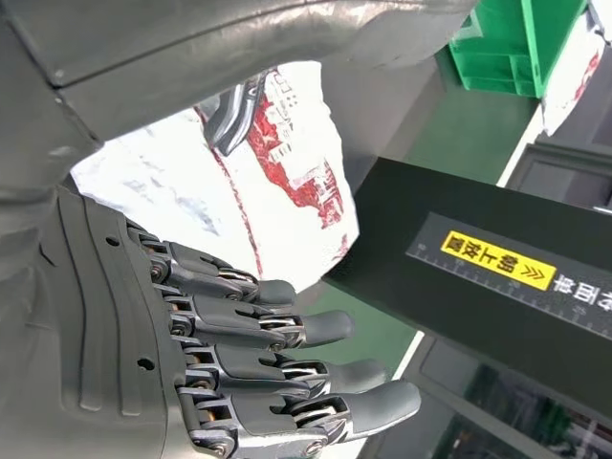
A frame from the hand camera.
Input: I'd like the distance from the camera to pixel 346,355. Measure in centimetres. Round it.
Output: 59 cm
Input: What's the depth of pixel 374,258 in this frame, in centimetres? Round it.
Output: 39 cm
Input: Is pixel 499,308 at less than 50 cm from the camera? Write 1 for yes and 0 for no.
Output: 1
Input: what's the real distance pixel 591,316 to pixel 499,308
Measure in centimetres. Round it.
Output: 6 cm
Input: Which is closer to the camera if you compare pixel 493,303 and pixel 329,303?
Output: pixel 493,303
